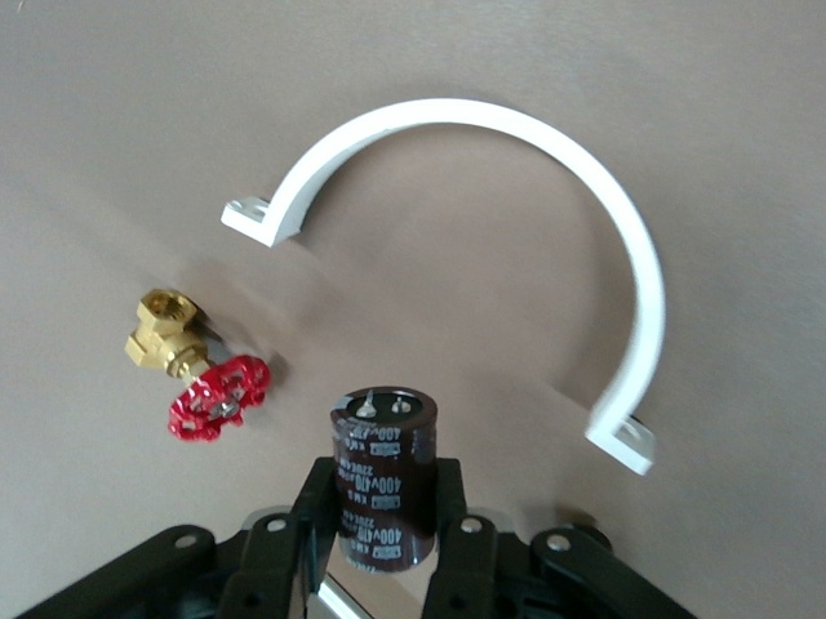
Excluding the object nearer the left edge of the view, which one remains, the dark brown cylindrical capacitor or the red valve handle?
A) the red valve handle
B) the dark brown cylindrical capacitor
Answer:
B
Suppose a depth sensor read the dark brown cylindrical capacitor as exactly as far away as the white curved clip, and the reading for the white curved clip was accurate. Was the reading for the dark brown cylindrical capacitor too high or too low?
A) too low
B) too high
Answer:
B
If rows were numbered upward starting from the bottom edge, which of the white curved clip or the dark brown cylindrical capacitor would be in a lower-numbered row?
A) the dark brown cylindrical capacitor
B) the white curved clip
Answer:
A
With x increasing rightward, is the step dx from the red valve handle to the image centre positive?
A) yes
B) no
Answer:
A
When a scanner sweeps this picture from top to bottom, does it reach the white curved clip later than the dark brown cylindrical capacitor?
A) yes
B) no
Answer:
B
